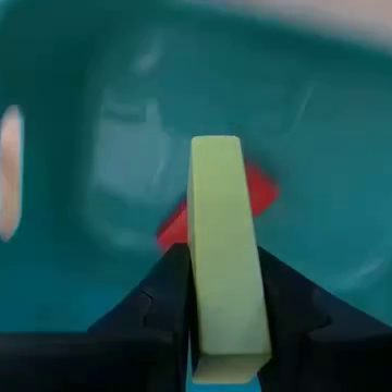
Looking at the spot at pixel (23, 211) and the light green bar located at (223, 218), what sits nearer the lens is the light green bar located at (223, 218).
The image puts the spot at pixel (272, 93) at a depth of 17.0 centimetres.
Between the spot at pixel (172, 299) and the spot at pixel (77, 115), the lens is nearest to the spot at pixel (172, 299).
